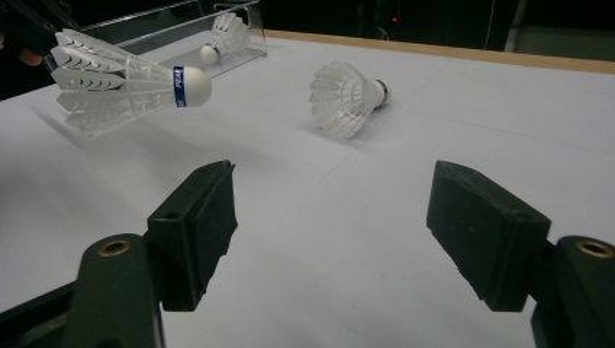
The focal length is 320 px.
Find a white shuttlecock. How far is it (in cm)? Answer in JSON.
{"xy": [116, 86], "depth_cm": 18.4}
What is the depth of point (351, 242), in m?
0.184
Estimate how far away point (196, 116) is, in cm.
33.9
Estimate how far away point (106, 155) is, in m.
0.296
